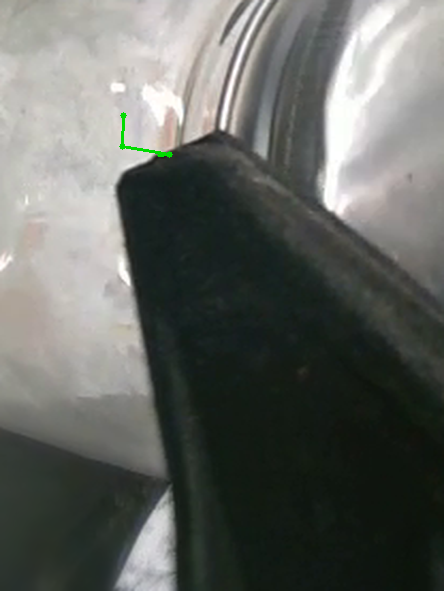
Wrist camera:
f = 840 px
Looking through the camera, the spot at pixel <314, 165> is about 7.0 cm away.
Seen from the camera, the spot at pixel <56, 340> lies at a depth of 8.5 cm.
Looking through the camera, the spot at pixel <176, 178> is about 6.7 cm away.
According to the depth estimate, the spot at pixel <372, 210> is 7.1 cm from the camera.
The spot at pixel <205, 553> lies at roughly 7.0 cm from the camera.
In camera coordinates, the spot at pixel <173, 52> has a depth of 7.9 cm.
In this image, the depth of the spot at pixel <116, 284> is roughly 7.7 cm.
